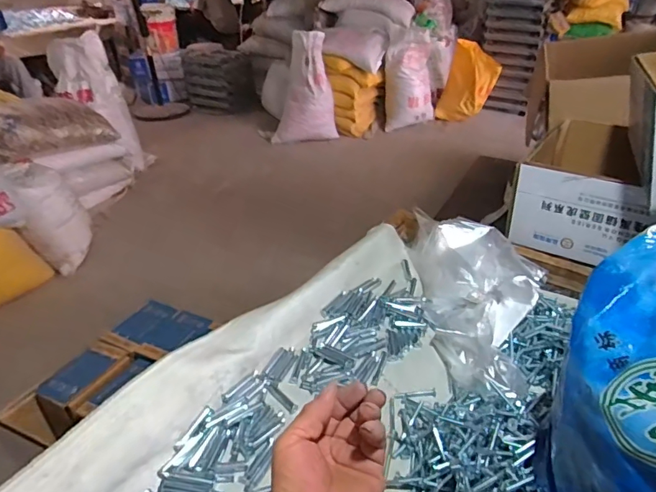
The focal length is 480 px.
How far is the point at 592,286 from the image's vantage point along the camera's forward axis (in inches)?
15.18

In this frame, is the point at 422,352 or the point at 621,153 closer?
the point at 422,352

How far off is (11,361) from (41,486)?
5.779 feet

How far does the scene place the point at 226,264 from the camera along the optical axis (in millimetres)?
2282

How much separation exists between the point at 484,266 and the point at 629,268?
413 mm

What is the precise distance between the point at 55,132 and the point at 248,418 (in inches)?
84.10

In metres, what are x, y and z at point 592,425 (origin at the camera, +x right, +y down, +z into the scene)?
(0.177, 0.120, 0.306)

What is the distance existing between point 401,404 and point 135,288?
5.898 feet

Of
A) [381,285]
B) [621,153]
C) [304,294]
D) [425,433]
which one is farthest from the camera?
[621,153]

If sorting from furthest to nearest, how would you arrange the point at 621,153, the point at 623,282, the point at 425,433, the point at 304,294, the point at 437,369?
the point at 621,153 → the point at 304,294 → the point at 437,369 → the point at 425,433 → the point at 623,282

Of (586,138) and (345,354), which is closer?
(345,354)

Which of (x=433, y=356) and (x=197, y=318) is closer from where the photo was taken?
(x=433, y=356)

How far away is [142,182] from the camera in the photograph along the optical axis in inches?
108.92

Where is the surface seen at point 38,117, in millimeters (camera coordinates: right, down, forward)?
(-1308, -584, 2295)

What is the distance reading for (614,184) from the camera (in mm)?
745

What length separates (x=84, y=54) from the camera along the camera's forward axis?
2532 mm

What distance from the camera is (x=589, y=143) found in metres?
1.025

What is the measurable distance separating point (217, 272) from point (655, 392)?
2.113 m

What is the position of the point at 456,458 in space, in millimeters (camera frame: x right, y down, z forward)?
(132, 218, 480)

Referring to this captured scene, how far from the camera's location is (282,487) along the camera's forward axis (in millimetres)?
388

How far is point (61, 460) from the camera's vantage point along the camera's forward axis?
19.34 inches

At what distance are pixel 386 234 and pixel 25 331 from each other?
5.606 feet

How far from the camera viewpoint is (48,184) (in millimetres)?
2014
